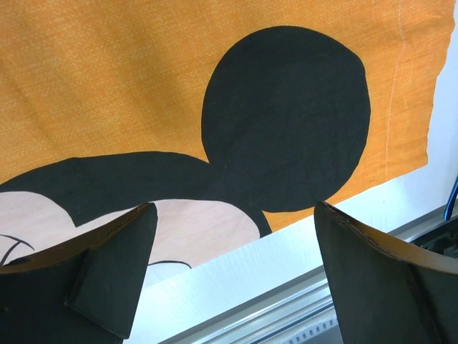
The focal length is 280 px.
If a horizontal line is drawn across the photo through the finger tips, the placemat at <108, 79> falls above it.
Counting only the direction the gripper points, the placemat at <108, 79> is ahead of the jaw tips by 2.3 in.
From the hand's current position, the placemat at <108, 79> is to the left.
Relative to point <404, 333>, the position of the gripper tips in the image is higher.
